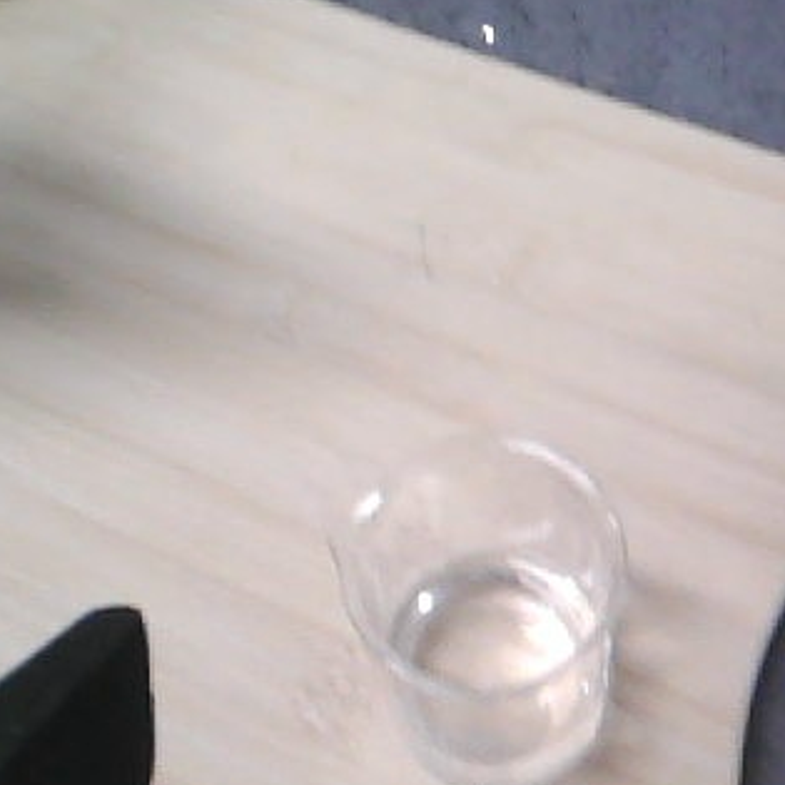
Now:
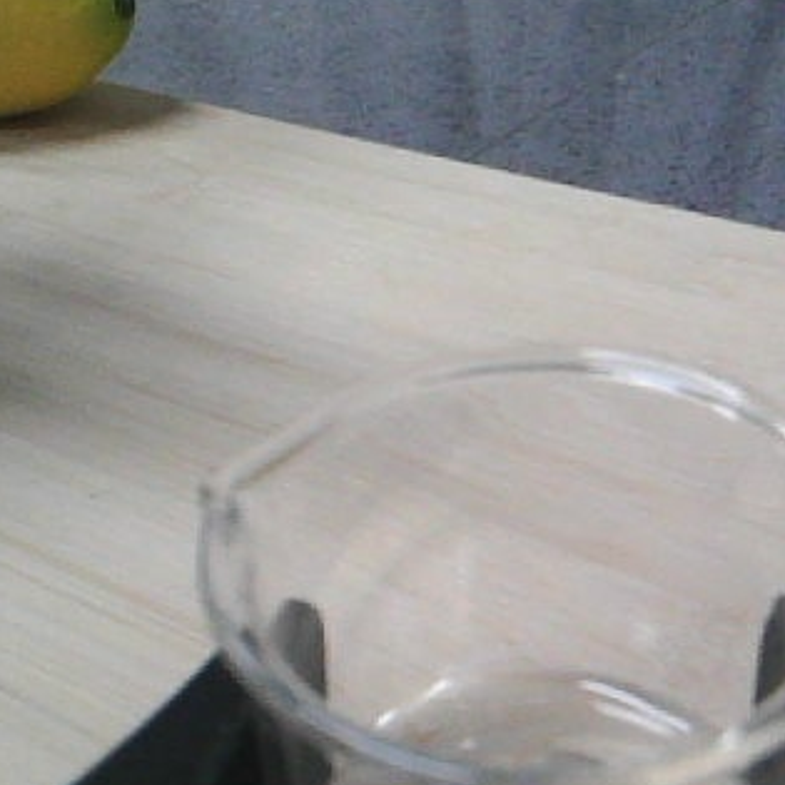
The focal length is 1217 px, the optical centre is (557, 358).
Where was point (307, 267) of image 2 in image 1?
[231, 148]
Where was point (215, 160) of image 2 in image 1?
[128, 11]
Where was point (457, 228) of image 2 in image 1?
[340, 95]
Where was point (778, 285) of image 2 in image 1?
[581, 156]
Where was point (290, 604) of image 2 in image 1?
moved
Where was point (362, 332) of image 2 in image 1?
[284, 220]
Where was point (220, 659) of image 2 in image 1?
on the gripper
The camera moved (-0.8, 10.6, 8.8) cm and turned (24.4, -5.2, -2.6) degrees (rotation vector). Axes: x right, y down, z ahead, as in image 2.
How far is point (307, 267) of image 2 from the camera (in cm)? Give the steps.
Same point in image 1: (231, 148)
Lens distortion: small
With the camera's turn undone = (231, 148) rotated by (-24.4, 5.2, 2.6) degrees = (342, 662)
Shift in y = 662 - 267 = 395 px
Pixels from centre = 662 - 358 = 304 px
Depth = (focal length × move down - pixels from centre × move ahead) / shift = (1217 × 10.6 - 304 × 8.8) / 395 = (12900.2 - 2675.2) / 395 = 10225 / 395 = 25.9 cm
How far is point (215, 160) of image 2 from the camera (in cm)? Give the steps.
Same point in image 1: (128, 11)
Lens distortion: small
With the camera's turn undone = (128, 11) rotated by (-24.4, 5.2, 2.6) degrees = (264, 526)
Shift in y = 526 - 160 = 366 px
Pixels from centre = 526 - 358 = 168 px
Depth = (focal length × move down - pixels from centre × move ahead) / shift = (1217 × 10.6 - 168 × 8.8) / 366 = (12900.2 - 1478.4) / 366 = 11421.8 / 366 = 31.2 cm
